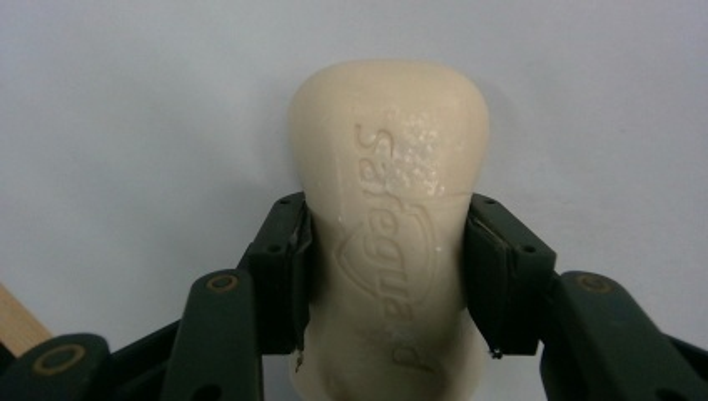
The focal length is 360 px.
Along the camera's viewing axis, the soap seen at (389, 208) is 75 mm out.
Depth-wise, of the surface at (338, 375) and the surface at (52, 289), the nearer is the surface at (338, 375).
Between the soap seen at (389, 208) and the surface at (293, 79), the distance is 71 mm.
